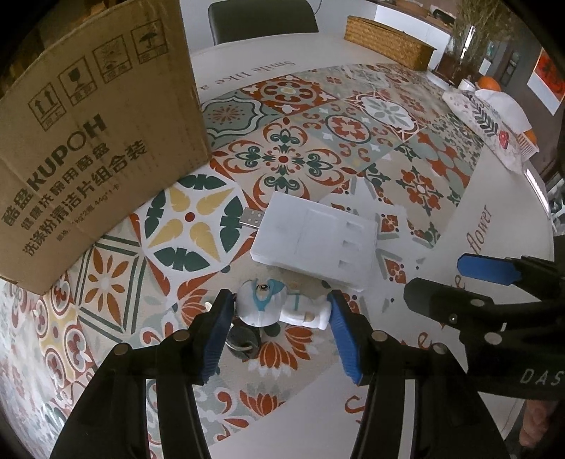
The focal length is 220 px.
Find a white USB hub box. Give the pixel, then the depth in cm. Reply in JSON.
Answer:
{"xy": [317, 236], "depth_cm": 12.9}

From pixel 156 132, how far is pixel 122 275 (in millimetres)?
105

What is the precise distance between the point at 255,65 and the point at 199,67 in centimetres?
10.9

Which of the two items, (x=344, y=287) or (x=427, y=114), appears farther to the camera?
(x=427, y=114)

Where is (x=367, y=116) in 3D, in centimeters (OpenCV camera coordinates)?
(10.4, -14.8, 21.4)

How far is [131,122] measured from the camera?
3.72 inches

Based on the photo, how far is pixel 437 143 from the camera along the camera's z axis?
0.209m

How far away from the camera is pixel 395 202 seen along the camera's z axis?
16.3 centimetres

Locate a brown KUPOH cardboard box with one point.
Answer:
(95, 141)

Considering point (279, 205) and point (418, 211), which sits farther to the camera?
point (418, 211)

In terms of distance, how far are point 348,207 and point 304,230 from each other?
0.051 meters

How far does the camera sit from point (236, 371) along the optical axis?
0.361 ft

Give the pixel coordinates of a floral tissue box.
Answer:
[490,123]

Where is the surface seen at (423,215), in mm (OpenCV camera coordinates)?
(127, -22, 160)

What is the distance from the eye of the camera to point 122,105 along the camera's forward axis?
8.1cm

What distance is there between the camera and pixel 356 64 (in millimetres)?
308

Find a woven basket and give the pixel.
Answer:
(385, 42)

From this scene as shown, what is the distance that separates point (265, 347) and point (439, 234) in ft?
0.551

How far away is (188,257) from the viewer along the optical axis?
138 millimetres

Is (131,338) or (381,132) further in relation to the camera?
(381,132)

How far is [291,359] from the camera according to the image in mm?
114
